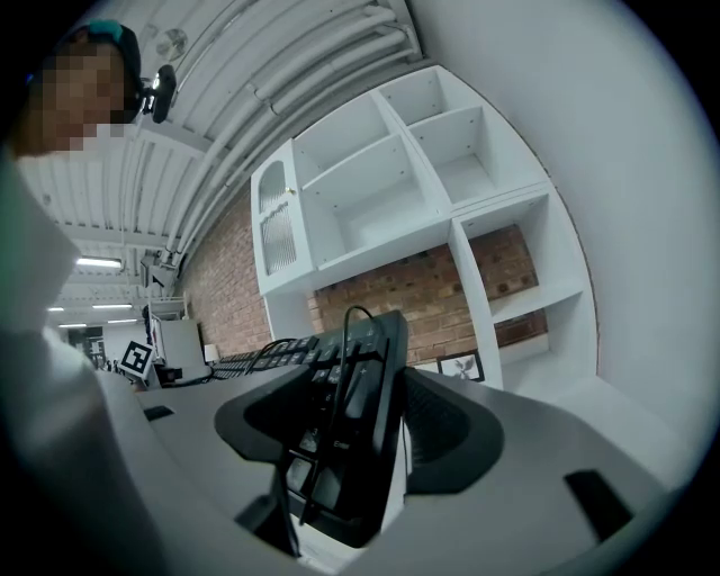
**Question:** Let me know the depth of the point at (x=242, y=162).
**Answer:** 44.7 inches.

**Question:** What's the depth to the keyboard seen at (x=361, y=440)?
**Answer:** 2.9 inches.

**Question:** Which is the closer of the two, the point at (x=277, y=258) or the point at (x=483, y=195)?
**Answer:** The point at (x=483, y=195).

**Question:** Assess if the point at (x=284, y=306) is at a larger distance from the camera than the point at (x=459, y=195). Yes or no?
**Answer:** Yes.

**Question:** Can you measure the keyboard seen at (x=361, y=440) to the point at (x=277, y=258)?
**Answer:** 24.8 inches.

